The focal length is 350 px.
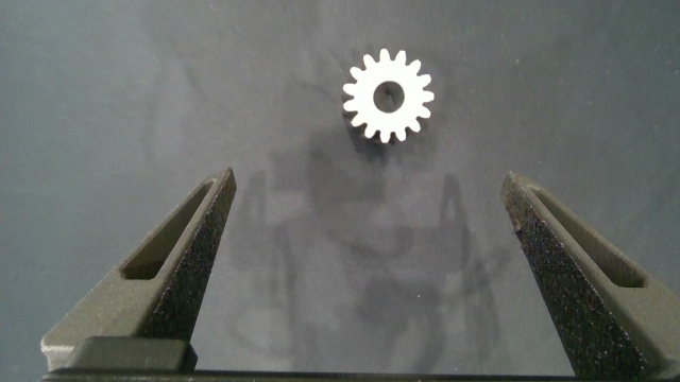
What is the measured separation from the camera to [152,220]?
0.19 meters

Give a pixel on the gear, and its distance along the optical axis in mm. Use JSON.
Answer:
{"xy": [388, 96], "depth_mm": 176}

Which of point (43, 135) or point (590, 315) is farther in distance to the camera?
point (43, 135)

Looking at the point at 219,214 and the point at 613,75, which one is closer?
the point at 219,214

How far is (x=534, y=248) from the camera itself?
10.2 centimetres

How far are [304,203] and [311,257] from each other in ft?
0.10

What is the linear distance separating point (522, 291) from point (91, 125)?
0.835ft

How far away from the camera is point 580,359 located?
3.21 inches

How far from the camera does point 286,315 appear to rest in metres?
0.20

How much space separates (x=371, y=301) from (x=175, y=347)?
149mm

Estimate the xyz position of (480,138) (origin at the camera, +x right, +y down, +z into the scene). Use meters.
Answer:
(0.077, -0.028, 0.188)

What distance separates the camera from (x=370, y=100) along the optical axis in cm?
15.9

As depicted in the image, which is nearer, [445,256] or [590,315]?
[590,315]

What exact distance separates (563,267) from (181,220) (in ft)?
0.34

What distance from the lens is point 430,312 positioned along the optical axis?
0.655 feet

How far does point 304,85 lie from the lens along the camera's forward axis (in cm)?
18.1

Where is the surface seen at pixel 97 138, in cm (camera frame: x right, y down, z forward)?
(-12.8, -2.7, 18.0)

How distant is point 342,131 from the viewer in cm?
18.4
